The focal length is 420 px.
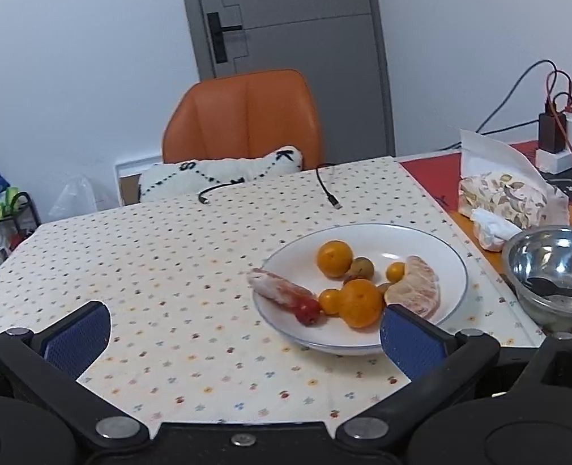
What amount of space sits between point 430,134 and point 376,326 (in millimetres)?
1427

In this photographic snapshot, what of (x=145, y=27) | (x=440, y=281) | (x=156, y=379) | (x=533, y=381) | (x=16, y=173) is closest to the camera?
(x=533, y=381)

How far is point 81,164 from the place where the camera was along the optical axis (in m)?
1.875

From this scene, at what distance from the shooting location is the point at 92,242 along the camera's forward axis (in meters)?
0.639

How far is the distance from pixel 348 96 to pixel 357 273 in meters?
1.668

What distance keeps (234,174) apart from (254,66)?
0.930m

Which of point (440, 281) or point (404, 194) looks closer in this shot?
point (440, 281)

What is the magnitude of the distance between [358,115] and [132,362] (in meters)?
1.813

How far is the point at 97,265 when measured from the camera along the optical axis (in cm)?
56.9

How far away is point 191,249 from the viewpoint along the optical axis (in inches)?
22.64

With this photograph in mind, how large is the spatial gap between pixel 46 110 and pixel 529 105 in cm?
197.3

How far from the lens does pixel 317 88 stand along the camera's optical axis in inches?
74.61

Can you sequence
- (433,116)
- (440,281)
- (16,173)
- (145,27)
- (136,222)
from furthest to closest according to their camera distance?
(16,173)
(145,27)
(433,116)
(136,222)
(440,281)

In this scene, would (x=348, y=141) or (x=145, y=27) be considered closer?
(x=145, y=27)

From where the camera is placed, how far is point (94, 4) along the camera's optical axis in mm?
1565

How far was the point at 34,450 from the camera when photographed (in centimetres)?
4.6

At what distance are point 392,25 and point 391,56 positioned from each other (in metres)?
0.159

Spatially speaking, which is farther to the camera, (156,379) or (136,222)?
(136,222)

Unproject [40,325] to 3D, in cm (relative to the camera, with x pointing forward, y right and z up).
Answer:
(44.5, -29.5, -11.9)

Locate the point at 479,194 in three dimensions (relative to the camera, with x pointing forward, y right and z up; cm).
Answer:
(50.6, 25.1, 4.6)

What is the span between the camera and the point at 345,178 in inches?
28.51

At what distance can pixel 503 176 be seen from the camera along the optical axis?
47.7 centimetres

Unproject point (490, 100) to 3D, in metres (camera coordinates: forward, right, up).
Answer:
(1.130, 0.629, 0.385)
